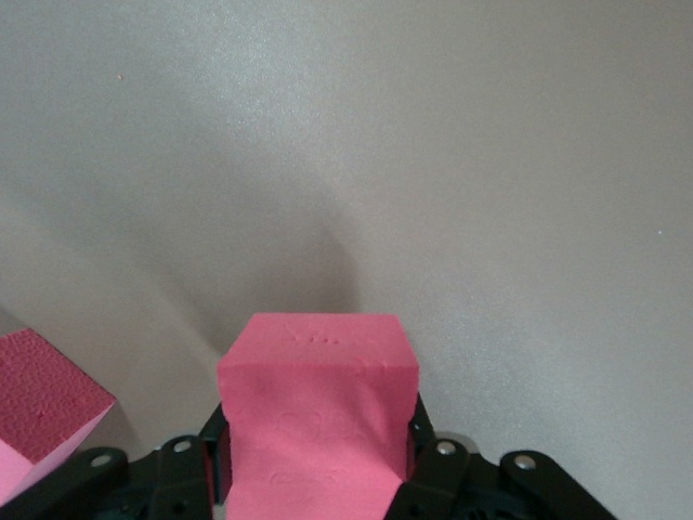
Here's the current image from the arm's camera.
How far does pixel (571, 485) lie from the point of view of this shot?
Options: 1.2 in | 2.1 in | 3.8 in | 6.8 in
3.8 in
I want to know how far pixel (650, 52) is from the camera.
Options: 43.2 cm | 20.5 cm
20.5 cm
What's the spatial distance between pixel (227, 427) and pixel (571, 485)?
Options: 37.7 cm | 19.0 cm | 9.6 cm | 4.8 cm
9.6 cm
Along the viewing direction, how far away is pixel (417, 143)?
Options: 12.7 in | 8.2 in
8.2 in
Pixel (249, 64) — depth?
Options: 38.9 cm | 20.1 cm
20.1 cm
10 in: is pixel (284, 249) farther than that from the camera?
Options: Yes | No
No
